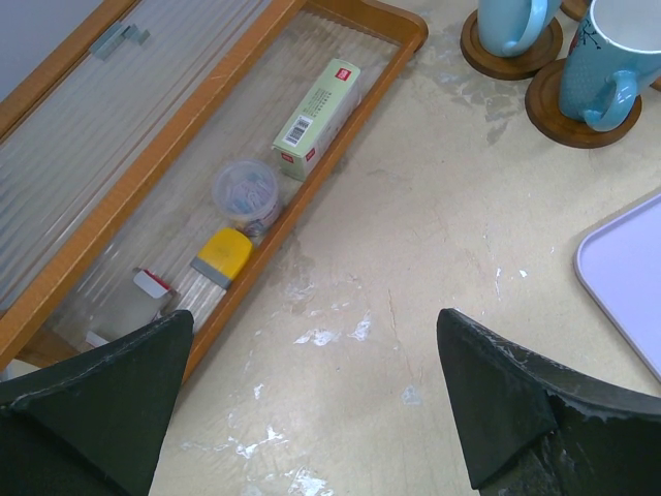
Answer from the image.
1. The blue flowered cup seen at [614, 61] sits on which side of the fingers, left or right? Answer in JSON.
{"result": "right"}
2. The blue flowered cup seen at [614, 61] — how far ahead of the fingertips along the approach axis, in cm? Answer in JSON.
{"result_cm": 24.5}
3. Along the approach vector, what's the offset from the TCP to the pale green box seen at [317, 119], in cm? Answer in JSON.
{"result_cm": 26.7}
